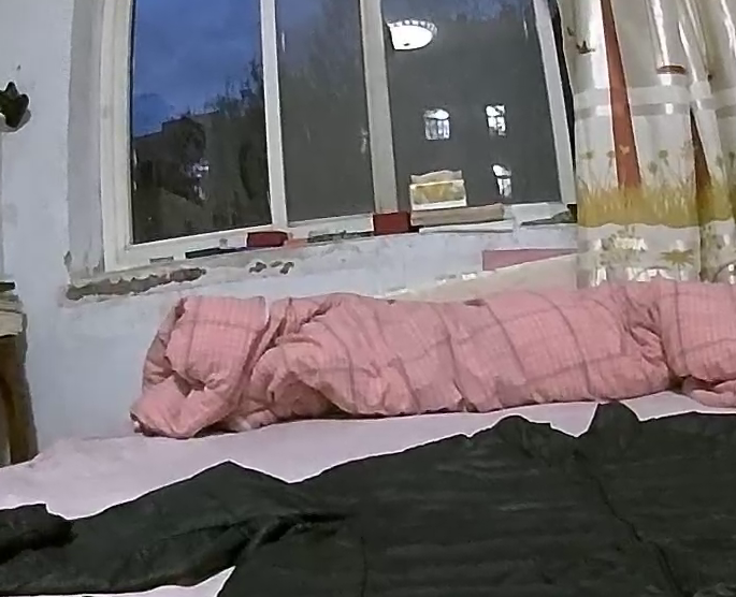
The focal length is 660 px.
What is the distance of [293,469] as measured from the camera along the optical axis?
76.5cm

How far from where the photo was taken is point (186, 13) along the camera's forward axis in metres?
1.750

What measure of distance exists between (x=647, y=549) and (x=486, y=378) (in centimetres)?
71.0

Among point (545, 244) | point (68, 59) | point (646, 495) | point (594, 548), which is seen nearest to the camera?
point (594, 548)

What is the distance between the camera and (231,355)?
3.498ft

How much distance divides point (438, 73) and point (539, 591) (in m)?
1.520

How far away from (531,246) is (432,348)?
1.500ft

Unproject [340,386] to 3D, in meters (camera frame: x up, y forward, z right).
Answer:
(-0.144, 1.090, -0.046)

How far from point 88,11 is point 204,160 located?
24.18 inches

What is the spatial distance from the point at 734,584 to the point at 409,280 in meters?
1.178

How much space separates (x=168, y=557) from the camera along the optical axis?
1.437 feet

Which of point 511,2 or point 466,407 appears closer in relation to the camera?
point 466,407

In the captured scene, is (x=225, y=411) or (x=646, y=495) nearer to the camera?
(x=646, y=495)

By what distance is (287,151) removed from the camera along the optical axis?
5.518 feet

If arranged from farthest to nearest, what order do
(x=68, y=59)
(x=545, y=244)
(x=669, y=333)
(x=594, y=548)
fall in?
(x=68, y=59)
(x=545, y=244)
(x=669, y=333)
(x=594, y=548)

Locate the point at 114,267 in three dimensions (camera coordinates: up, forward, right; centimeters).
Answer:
(10.0, 170.1, -68.2)

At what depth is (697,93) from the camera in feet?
4.050

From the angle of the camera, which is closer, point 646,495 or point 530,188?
point 646,495

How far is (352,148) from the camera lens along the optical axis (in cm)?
166.1

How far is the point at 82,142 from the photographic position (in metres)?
1.652

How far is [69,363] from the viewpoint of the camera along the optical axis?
61.13 inches

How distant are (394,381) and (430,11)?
108.6 centimetres

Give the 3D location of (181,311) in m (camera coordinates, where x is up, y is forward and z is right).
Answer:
(-0.017, 1.121, -0.324)
